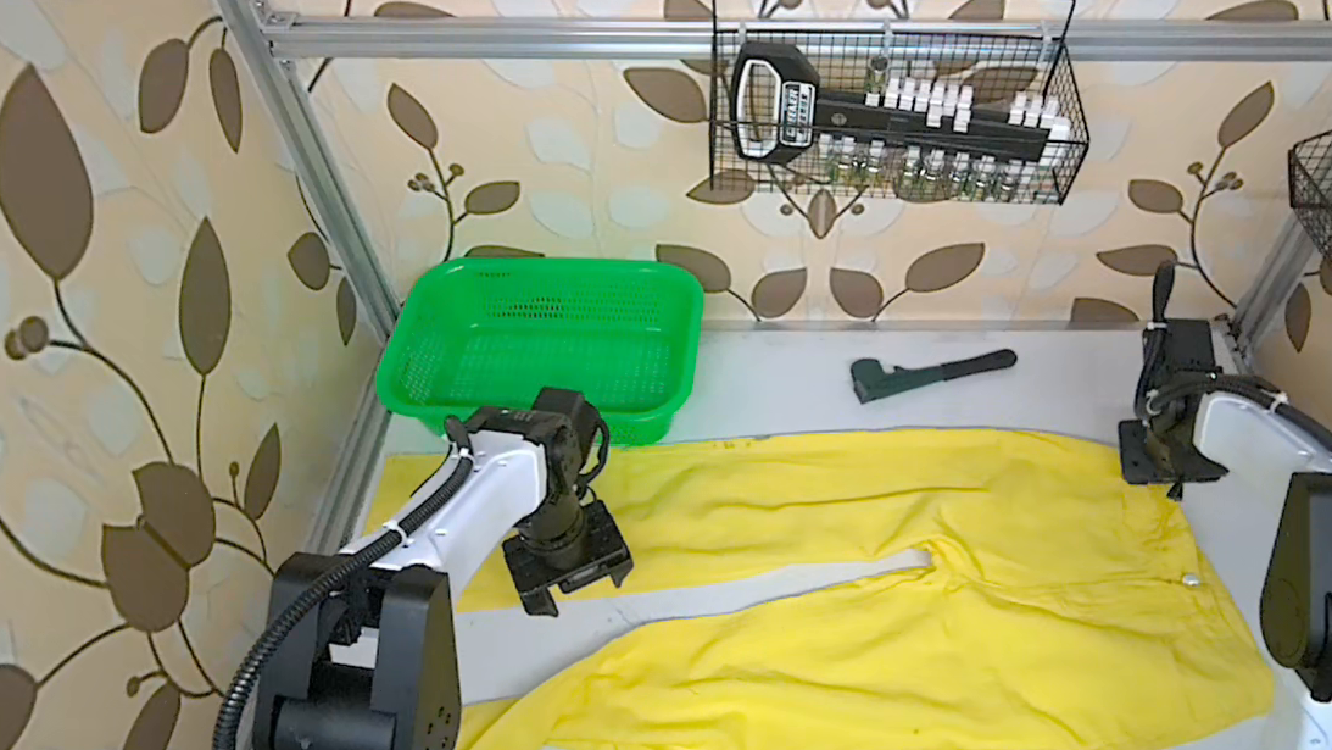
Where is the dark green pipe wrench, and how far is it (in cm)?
(870, 379), 116.0 cm
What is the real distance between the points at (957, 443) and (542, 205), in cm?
59.3
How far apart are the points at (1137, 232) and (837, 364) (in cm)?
41.7
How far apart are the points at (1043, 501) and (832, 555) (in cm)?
25.6
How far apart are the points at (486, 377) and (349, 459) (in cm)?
20.4
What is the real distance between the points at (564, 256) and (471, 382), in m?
0.205
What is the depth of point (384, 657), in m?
0.477
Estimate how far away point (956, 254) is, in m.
1.176
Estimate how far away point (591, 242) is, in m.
1.157
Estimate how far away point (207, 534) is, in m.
0.890
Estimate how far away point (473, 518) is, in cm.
57.1
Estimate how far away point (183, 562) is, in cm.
83.9
